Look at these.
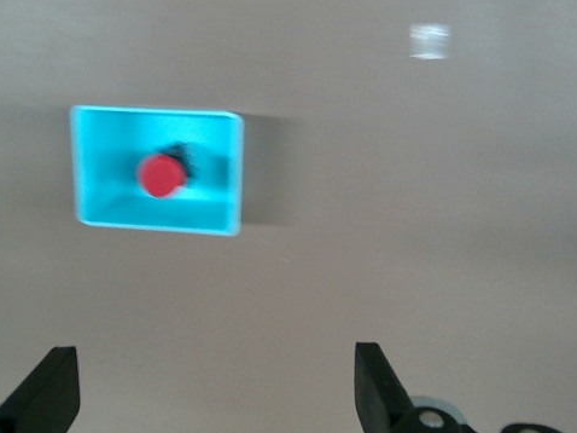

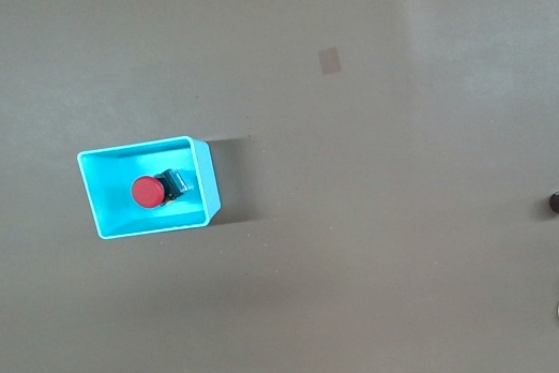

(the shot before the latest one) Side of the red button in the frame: left.
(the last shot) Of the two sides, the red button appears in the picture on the left.
